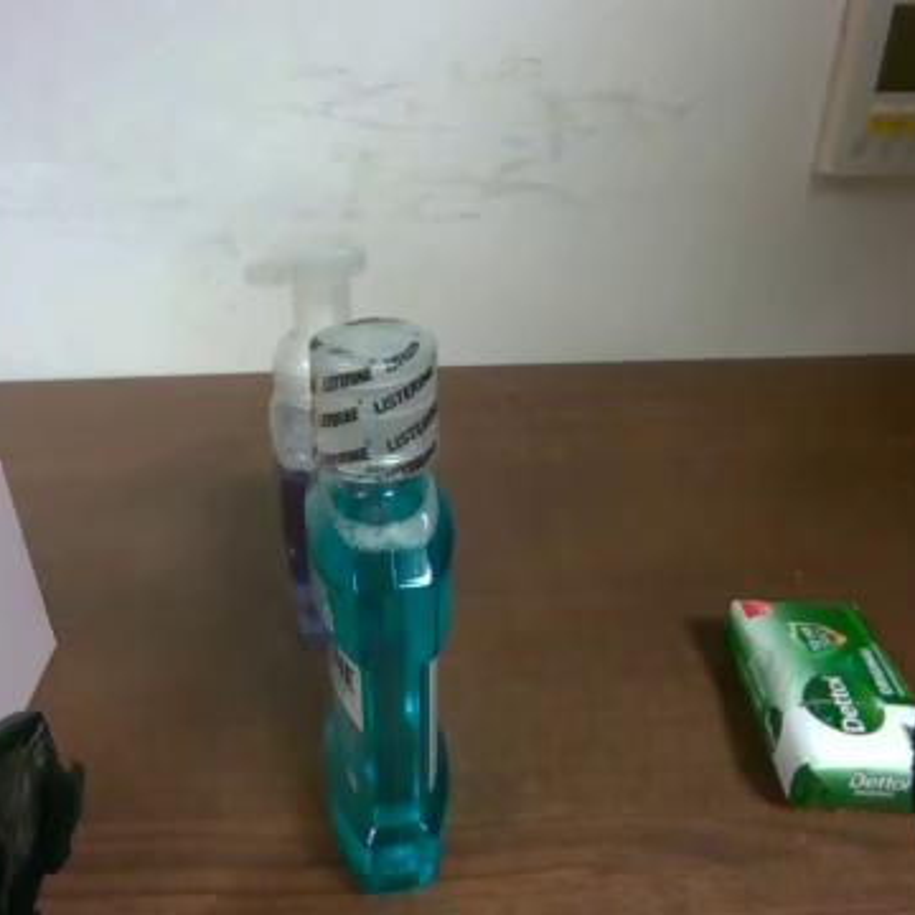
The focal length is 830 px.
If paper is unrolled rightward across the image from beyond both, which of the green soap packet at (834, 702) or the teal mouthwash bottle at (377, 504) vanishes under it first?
the teal mouthwash bottle
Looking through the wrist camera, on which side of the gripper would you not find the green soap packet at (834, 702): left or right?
left
